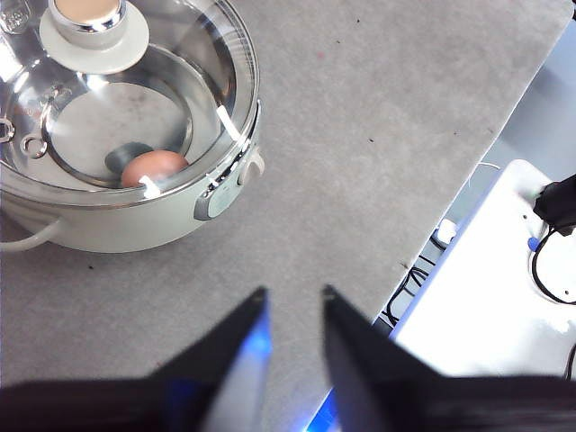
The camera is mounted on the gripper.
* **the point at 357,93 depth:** 20.8 inches.
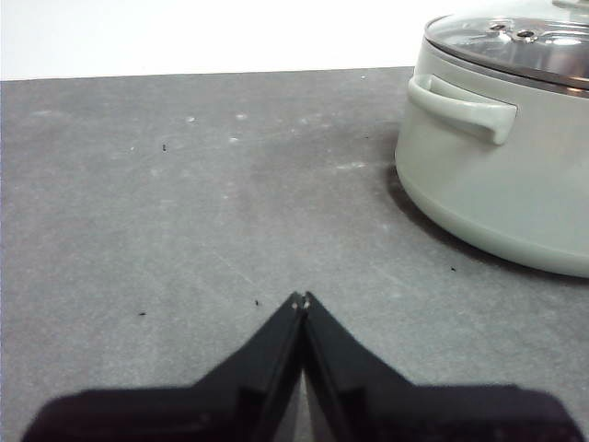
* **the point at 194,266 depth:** 11.8 inches.
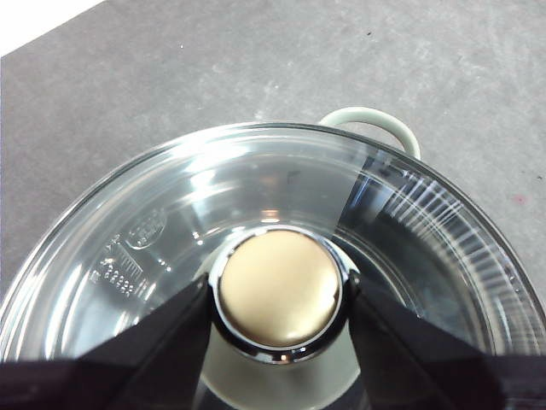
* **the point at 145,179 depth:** 8.7 inches.
